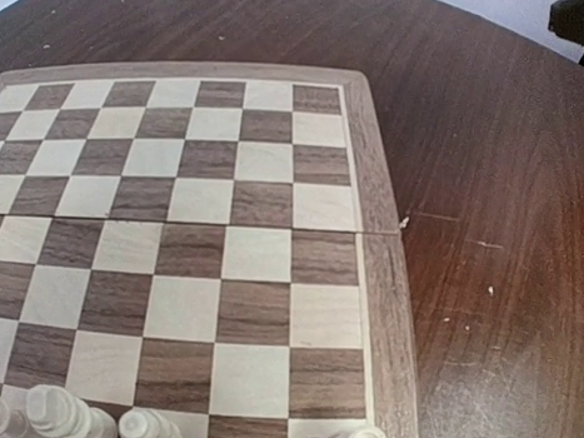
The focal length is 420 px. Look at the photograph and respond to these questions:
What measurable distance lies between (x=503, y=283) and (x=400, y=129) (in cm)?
13.1

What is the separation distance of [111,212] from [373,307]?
13.4 centimetres

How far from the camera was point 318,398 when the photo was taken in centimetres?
15.4

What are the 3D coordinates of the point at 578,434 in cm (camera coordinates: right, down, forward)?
(15.5, 11.2, 16.9)

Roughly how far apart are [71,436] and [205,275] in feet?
0.300

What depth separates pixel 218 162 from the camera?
0.223m

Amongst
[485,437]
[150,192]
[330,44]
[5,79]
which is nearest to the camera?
[485,437]

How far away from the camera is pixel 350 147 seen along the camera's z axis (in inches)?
9.42

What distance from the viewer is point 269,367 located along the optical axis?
160mm

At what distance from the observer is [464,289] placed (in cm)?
21.8

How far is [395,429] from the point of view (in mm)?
148

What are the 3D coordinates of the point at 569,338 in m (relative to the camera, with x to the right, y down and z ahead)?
(0.163, 0.067, 0.204)

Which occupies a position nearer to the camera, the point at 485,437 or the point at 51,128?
the point at 485,437

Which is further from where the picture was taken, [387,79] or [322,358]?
[387,79]

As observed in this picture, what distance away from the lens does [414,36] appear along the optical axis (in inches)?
15.22

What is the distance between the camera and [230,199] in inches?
8.22

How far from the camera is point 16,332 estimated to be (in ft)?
0.510

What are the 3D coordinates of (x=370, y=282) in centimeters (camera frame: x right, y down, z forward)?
(3.6, 2.8, 18.7)

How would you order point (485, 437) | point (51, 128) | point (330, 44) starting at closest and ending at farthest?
point (485, 437) → point (51, 128) → point (330, 44)

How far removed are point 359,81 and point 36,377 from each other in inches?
10.26

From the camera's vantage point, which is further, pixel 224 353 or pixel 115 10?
pixel 115 10

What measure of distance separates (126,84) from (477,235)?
0.248 meters

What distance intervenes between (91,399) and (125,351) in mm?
25
